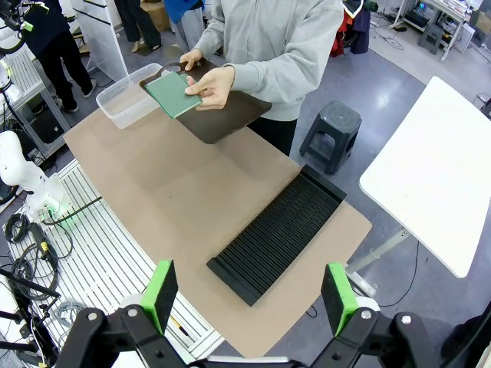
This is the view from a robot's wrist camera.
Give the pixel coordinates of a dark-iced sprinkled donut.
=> I can't answer that: there isn't a dark-iced sprinkled donut in the photo.
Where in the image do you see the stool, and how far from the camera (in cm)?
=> (331, 130), 174 centimetres
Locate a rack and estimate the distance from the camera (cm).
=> (276, 234), 84 centimetres
